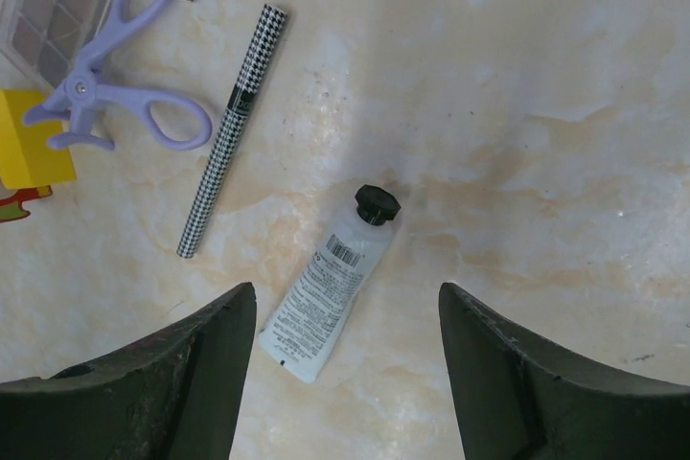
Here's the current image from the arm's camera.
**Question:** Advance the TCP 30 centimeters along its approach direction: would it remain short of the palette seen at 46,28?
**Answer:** No

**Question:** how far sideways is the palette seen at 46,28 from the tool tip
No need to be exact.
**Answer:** Left by 16 centimeters

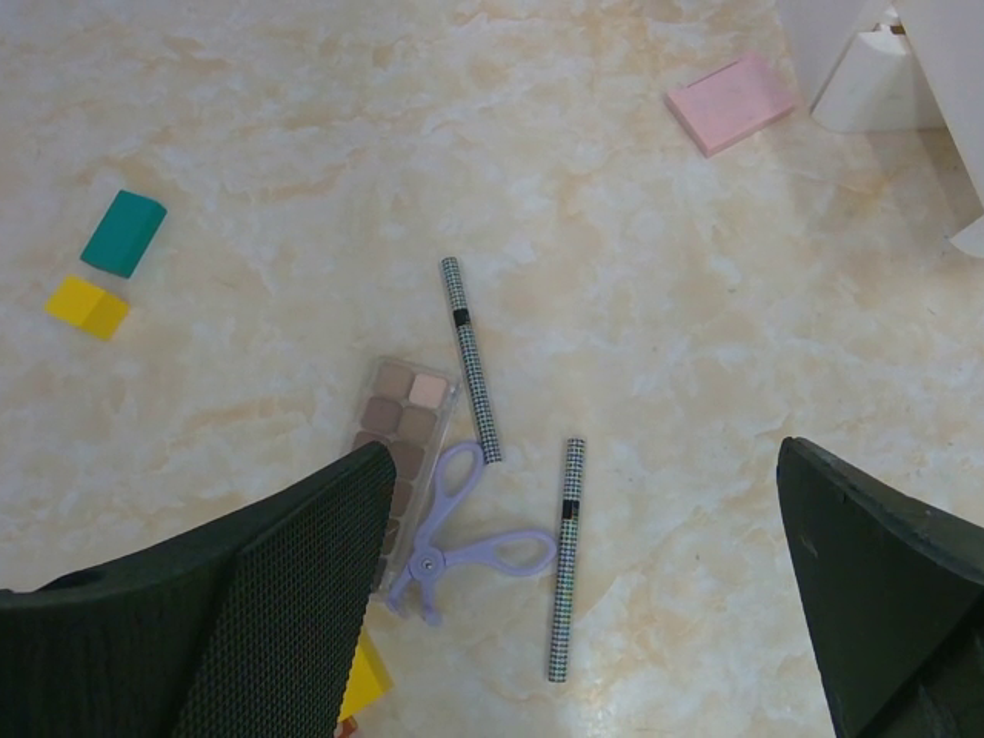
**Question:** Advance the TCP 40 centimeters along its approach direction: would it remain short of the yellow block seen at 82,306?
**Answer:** No

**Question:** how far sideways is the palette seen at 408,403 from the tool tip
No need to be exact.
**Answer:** Left by 10 centimeters

